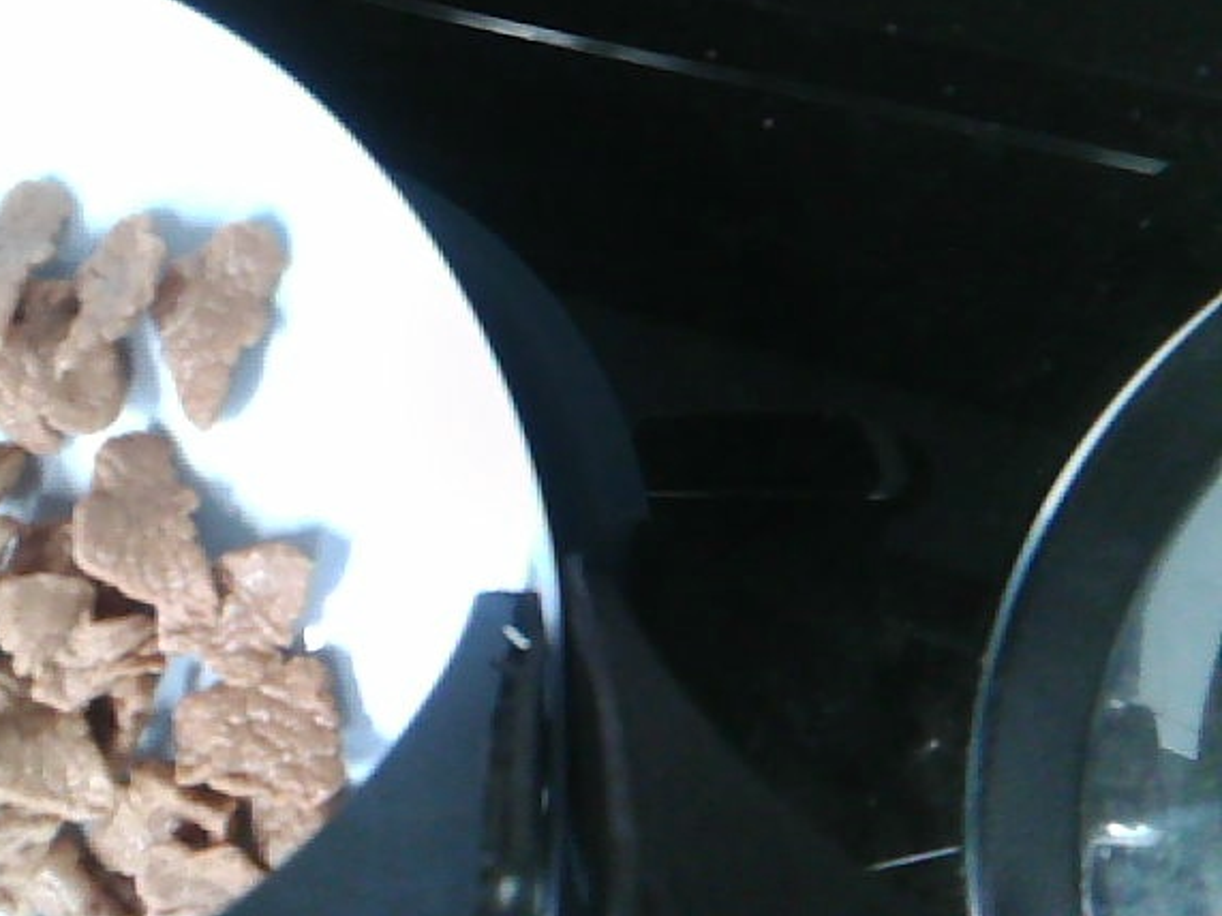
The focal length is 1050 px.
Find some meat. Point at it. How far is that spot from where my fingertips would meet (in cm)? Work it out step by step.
Where the fingertips would meet: pixel (557, 668), depth ≈ 11.7 cm
Meat: pixel (210, 309), depth ≈ 13.6 cm
Ahead = object depth - fingertip depth = 13.6 - 11.7 = 1.9 cm
Right of the fingertips ≈ -4.4 cm
Down from the fingertips ≈ -4.1 cm
Total distance = √(ahead² + right² + down²) = √(1.9² + (-4.4)² + (-4.1)²) = 6.3 cm
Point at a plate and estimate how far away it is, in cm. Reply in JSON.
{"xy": [369, 446], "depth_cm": 13.2}
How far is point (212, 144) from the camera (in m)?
0.132
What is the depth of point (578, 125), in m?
0.163
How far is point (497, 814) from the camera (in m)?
0.072
